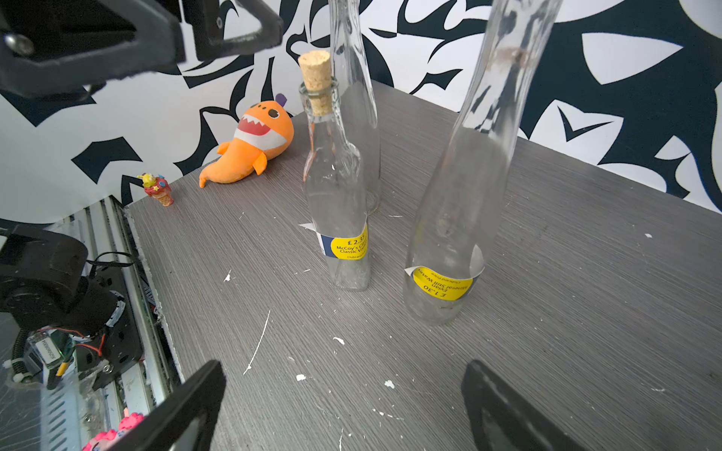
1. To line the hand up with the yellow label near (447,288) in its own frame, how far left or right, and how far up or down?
Right: 3.6 inches, down: 2.6 inches.
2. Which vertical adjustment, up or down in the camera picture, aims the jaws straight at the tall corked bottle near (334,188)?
Up.
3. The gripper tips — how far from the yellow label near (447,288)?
~6.7 inches.
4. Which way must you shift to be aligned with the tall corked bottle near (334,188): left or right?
Left.
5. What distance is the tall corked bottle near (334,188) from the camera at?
~8.9 inches.
